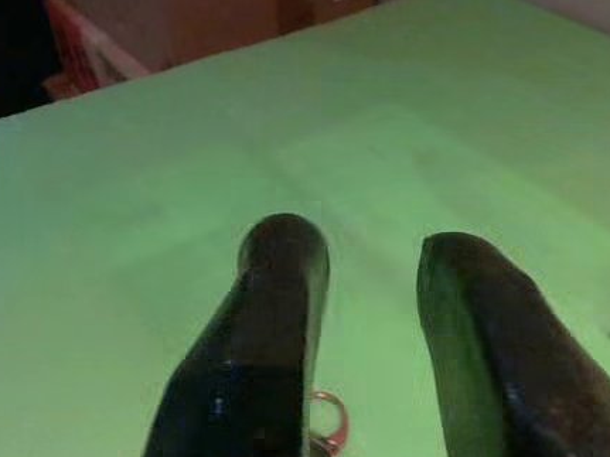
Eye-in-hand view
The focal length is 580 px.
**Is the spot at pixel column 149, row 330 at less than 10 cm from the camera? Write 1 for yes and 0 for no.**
0

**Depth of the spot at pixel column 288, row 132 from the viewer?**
approx. 39.9 cm

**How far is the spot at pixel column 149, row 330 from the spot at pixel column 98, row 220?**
approx. 8.9 cm

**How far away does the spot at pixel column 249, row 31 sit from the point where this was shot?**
approx. 62.2 cm

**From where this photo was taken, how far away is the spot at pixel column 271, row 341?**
approx. 6.4 cm

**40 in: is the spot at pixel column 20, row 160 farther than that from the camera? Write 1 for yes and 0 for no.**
0

